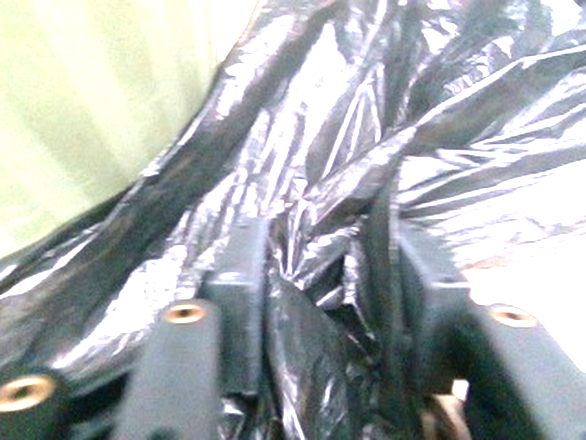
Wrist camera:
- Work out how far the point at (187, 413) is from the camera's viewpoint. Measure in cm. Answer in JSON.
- {"value_cm": 4.7}
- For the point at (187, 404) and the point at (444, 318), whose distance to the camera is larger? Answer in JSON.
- {"value": "point at (444, 318)"}
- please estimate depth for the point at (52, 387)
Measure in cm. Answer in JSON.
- {"value_cm": 5.4}
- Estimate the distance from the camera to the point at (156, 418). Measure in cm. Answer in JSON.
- {"value_cm": 4.6}
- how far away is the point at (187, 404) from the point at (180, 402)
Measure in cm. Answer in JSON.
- {"value_cm": 0.1}
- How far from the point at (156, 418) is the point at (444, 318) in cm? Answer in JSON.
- {"value_cm": 5.0}
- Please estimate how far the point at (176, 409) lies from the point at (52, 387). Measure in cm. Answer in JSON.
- {"value_cm": 2.1}
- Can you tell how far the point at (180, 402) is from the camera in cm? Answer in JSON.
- {"value_cm": 4.9}
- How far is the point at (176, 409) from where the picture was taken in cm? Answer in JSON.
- {"value_cm": 4.8}
